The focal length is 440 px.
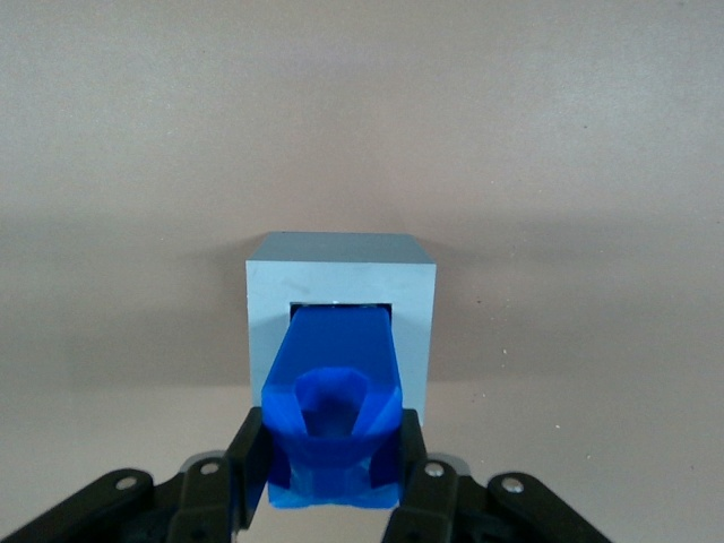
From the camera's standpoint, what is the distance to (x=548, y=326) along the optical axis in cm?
31.1

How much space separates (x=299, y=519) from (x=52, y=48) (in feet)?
1.170

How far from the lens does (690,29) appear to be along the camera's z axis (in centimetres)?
26.5

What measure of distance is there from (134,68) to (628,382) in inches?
15.62

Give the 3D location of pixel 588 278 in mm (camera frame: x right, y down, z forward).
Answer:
(155, 5, 304)

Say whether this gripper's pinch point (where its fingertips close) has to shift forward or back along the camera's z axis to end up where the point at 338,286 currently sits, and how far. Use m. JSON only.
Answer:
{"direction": "forward", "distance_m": 0.055}

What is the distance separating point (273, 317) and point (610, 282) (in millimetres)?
237

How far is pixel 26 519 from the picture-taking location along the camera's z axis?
32.0cm

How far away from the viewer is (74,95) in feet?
0.815

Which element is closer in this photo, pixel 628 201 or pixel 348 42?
pixel 348 42

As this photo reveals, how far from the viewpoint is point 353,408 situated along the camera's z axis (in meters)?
0.146

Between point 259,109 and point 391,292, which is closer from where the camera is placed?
point 391,292

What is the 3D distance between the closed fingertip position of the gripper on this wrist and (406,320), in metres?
0.075

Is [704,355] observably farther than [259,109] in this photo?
Yes

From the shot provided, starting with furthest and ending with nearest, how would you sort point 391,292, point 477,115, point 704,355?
point 704,355, point 477,115, point 391,292

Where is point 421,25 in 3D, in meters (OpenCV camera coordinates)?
(0.032, -0.144, 0.253)

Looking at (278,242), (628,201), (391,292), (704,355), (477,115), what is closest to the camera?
(391,292)

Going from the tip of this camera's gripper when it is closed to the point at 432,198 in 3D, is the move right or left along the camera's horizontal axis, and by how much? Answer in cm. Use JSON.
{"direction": "right", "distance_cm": 5.2}

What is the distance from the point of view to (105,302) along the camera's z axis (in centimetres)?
28.2

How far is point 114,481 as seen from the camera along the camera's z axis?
9.9 cm

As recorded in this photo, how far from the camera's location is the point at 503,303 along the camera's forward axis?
0.304 metres

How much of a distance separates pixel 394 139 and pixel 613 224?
16.1 centimetres

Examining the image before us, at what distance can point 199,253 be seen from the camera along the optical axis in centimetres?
27.9

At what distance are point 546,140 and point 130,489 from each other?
0.915ft

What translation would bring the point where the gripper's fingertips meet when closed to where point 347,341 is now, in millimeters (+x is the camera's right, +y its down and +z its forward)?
(2, -26, 18)

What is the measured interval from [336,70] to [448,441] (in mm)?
271

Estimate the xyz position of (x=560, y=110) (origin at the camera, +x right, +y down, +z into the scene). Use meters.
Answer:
(0.121, -0.102, 0.272)
